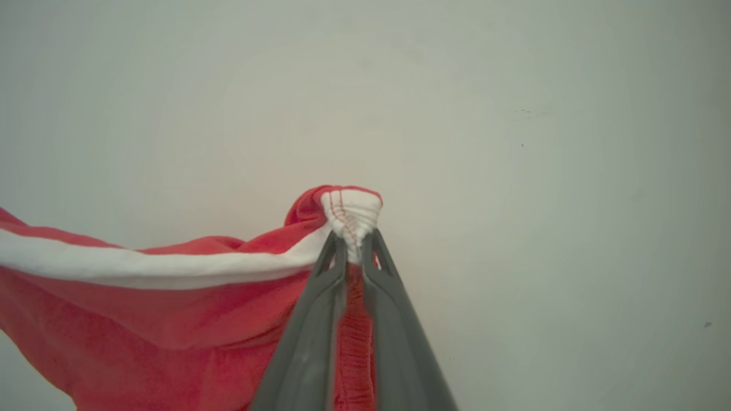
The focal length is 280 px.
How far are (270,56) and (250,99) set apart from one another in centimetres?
4.2

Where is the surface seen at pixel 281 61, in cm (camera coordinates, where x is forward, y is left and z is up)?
(25.1, 7.8, 15.2)

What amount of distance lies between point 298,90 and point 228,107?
7.1 cm

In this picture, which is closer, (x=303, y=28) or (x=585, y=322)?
(x=585, y=322)

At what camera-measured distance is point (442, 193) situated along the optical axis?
23.6 centimetres

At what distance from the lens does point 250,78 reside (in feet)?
0.844

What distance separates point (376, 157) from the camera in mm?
243

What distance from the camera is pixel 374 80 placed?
240mm

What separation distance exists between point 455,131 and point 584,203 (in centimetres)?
11.6

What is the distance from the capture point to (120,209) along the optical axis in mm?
285

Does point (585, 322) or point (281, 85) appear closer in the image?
point (585, 322)

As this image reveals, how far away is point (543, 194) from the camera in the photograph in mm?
222

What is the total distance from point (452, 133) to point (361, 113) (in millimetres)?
80

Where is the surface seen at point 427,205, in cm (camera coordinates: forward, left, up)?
(23.8, -5.1, 2.0)

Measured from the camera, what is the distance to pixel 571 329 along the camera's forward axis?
22.4cm

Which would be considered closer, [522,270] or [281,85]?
[522,270]

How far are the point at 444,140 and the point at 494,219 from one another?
0.078m

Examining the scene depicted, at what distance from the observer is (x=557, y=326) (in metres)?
0.226

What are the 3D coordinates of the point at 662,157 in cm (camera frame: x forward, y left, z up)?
(20.3, -22.5, 5.4)

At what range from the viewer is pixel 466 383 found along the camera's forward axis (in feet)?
0.765

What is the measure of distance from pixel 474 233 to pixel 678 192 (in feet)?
0.504
